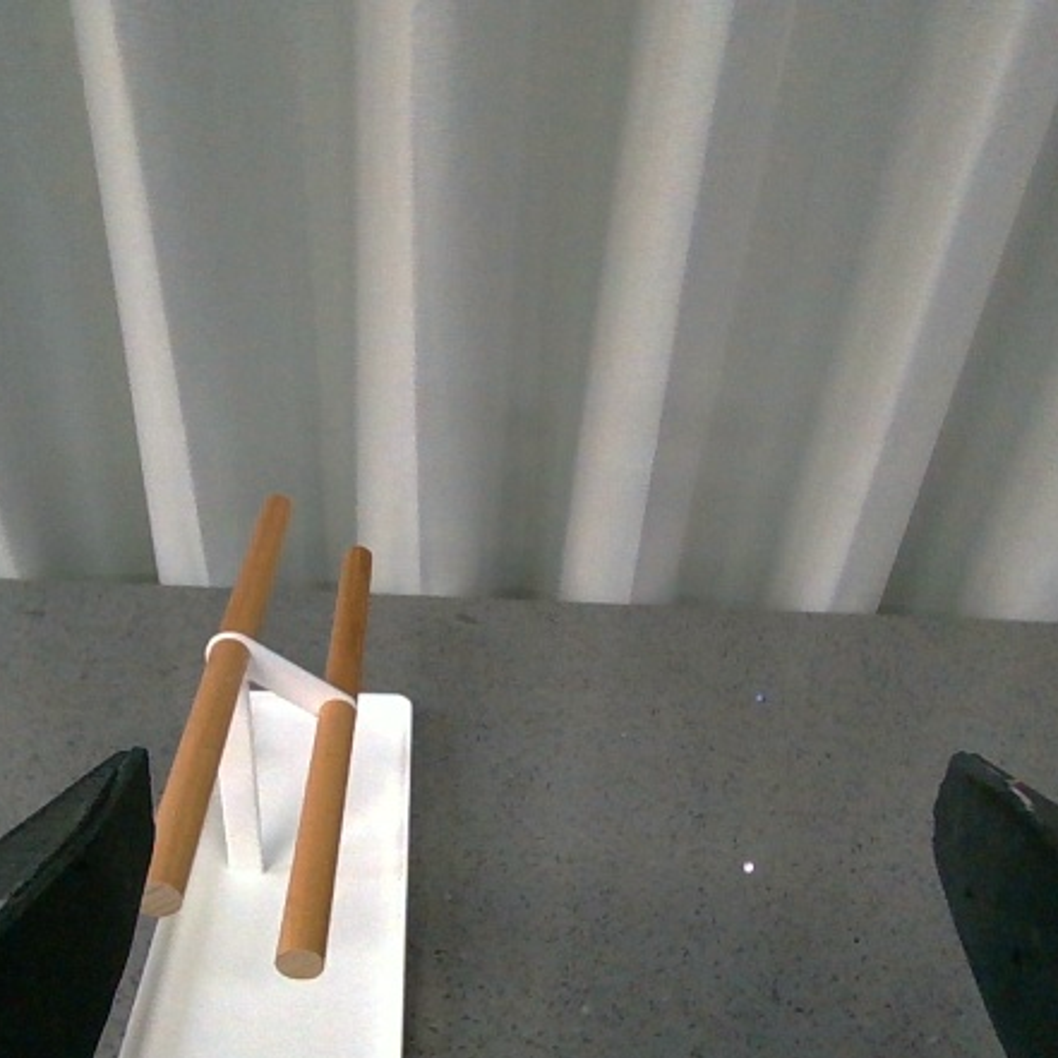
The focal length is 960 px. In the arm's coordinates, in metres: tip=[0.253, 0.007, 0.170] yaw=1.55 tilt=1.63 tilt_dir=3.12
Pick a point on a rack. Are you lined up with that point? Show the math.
Rack: at (279, 958)
Going straight down, the gripper lands: below the picture
Gap right in the picture ≈ -0.055 m
Gap up in the picture ≈ 0.128 m
Picture right, in the arm's axes = (cos(yaw), sin(yaw)) = (cos(1.55), sin(1.55)) = (0.021, 1.000)
Picture up, in the arm's axes = (-sin(yaw), cos(yaw)) = (-1.000, 0.021)
Move = gap right × picture right + gap up × picture up = -0.055 × (0.021, 1.000) + 0.128 × (-1.000, 0.021) = (-0.129, -0.052) m
Goal = tip + move = (0.253, 0.007) + (-0.129, -0.052) = (0.124, -0.045) m
Length of the move = √((-0.129)² + (-0.052)²) = 0.139 m
Lined up (within 0.02 m)? 0.139 ≥ 0.02, so no
